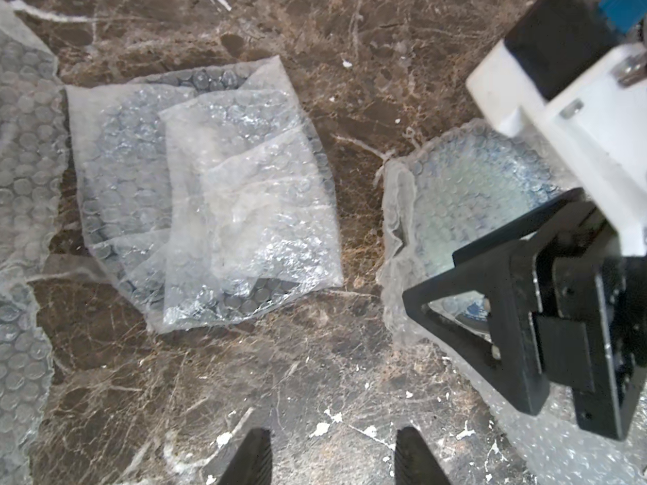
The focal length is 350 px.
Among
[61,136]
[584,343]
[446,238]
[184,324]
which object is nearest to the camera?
[584,343]

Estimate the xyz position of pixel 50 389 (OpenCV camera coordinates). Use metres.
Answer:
(-0.158, 0.080, 0.202)

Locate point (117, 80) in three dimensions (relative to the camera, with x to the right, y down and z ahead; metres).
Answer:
(-0.135, -0.100, 0.233)

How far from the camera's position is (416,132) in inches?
11.01

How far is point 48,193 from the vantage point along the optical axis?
0.211 metres

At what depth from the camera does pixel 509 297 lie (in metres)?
0.130

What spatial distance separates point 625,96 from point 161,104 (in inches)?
8.72

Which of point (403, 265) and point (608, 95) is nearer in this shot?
point (608, 95)

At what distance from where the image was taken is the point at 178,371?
217 mm

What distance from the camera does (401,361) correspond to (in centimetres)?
25.1

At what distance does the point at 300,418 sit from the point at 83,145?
0.666ft

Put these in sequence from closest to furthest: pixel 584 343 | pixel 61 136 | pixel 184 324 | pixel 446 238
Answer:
pixel 584 343, pixel 184 324, pixel 61 136, pixel 446 238

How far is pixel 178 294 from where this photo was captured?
0.639 ft

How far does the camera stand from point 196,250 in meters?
0.201

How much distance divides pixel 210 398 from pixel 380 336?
120 millimetres

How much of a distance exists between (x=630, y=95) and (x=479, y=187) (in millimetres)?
159

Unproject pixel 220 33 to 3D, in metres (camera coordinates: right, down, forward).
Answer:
(-0.073, -0.140, 0.253)

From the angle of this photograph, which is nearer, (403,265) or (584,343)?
(584,343)

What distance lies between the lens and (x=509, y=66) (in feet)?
0.440

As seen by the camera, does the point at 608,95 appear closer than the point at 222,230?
Yes

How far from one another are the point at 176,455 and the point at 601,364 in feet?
0.732

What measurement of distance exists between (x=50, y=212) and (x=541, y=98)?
10.18 inches

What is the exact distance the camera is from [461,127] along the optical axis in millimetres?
282
